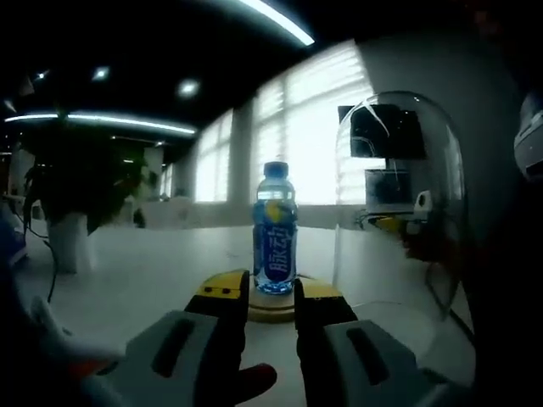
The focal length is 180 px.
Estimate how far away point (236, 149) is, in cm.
283.4
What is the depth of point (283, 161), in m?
2.078
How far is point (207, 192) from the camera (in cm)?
343.1
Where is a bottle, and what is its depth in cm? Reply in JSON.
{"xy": [274, 211], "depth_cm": 25.5}
